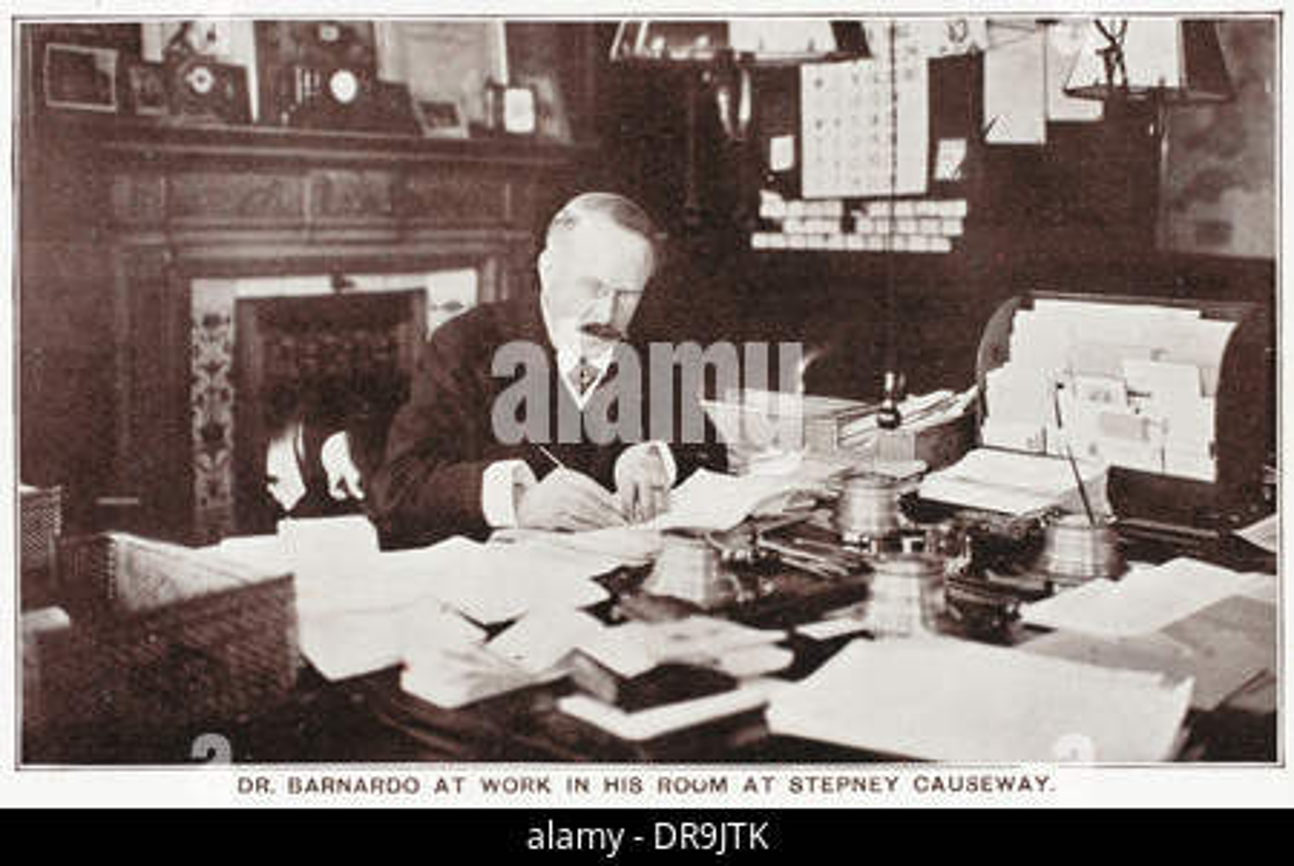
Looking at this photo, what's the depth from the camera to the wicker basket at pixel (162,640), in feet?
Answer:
6.6 feet
